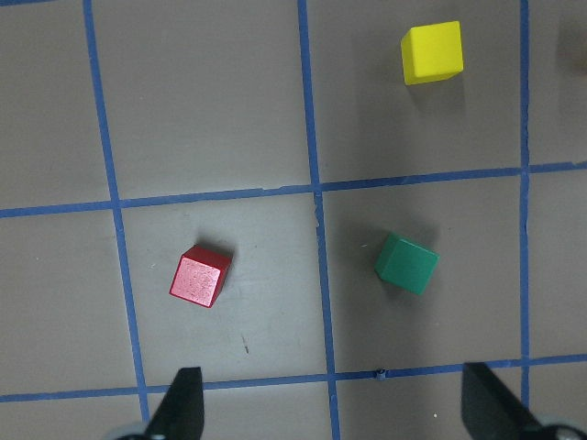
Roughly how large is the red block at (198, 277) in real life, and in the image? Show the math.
Real size ≈ 6.3 cm
Endpoints: (190, 301), (209, 250)
Apparent size = sqrt((209 - 190)^2 + (301 - 250)^2) = 54 px
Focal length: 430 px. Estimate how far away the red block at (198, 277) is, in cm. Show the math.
Distance = focal length * real size / apparent size = 430 * 6.3 / 54 = 50.2 cm
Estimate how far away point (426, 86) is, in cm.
48.0
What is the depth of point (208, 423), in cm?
54.4
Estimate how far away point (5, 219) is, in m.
0.51
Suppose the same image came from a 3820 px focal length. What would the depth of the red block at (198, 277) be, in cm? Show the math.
Distance = focal length * real size / apparent size = 3820 * 6.3 / 54 = 445.7 cm
